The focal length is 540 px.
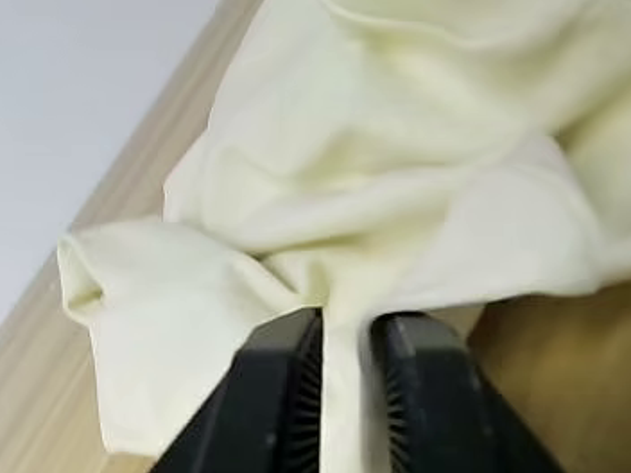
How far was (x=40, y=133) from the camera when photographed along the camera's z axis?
58.4 centimetres

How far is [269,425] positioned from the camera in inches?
2.49

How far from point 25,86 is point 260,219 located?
507 mm

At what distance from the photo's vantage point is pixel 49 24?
0.590 m

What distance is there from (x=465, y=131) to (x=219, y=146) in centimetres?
10.4

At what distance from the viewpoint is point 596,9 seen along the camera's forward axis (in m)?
0.129

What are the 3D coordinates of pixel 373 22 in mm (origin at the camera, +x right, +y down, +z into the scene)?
(17, -63, 161)

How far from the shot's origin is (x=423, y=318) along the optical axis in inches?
3.32

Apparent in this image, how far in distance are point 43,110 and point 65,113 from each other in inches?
0.79

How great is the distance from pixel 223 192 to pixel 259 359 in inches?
5.40

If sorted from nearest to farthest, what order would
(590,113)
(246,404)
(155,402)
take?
1. (246,404)
2. (590,113)
3. (155,402)

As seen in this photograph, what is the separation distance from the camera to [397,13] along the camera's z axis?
15.5 centimetres

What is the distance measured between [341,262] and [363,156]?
0.038 metres

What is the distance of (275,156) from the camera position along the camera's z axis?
19.2 centimetres

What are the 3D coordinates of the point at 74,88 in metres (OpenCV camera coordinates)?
(-0.258, -0.158, 0.600)

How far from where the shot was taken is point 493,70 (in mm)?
143

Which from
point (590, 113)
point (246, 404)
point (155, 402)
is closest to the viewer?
point (246, 404)

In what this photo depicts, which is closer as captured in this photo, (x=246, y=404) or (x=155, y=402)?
(x=246, y=404)

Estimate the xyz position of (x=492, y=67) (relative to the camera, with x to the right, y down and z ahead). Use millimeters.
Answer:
(46, -44, 143)

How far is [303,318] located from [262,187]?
0.112 m

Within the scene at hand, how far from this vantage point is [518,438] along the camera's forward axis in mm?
62
